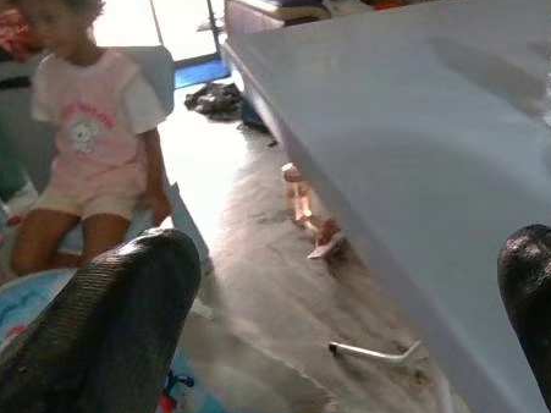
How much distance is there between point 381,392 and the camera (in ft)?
3.263

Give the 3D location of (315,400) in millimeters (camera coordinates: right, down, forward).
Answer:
(68, 323, 806)

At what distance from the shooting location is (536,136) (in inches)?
15.90

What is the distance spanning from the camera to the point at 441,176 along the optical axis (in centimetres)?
37.0

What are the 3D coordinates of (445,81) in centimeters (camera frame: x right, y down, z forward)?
(18.6, -13.7, 53.1)

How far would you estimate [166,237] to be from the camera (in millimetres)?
90

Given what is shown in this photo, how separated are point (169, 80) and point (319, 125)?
749 millimetres

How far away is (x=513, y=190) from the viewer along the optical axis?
0.343m

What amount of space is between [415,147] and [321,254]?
97.0 centimetres

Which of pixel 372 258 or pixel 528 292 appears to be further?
pixel 372 258

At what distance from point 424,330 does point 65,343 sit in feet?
0.796

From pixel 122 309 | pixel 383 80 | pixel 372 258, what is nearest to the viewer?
pixel 122 309

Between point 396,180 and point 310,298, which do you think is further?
point 310,298

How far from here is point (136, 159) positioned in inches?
44.68

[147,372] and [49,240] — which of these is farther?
[49,240]

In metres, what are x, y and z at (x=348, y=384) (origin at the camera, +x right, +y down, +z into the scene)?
(0.156, 0.378, 1.025)

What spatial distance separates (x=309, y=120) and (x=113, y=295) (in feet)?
1.421

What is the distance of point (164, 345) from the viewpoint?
85 millimetres

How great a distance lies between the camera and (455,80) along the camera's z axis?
53.1 centimetres

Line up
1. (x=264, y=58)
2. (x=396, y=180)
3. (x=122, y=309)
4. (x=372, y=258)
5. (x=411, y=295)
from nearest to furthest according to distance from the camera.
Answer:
(x=122, y=309) → (x=411, y=295) → (x=372, y=258) → (x=396, y=180) → (x=264, y=58)

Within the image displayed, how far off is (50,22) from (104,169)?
299mm

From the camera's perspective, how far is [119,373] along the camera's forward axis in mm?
68

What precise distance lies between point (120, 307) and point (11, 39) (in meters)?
1.523
